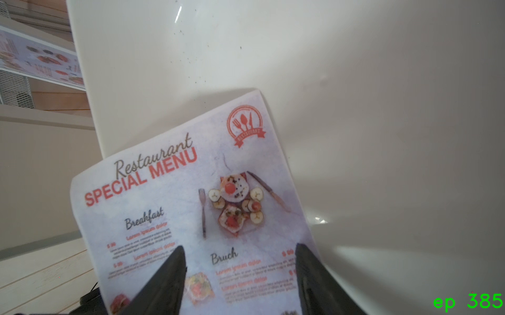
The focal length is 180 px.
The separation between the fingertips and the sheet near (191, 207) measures 39mm.
